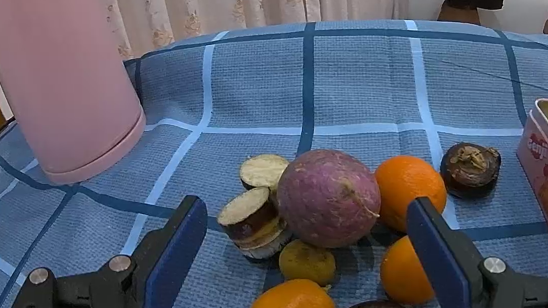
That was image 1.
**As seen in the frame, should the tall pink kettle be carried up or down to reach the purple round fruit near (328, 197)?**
Down.

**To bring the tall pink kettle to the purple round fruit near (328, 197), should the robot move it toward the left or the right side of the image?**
Right.

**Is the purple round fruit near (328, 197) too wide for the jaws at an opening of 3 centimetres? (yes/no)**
Yes.

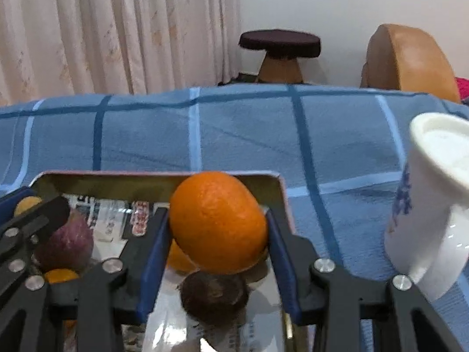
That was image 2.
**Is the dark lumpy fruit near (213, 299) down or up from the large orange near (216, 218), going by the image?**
Down.

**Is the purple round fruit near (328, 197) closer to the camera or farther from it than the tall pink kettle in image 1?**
Closer.

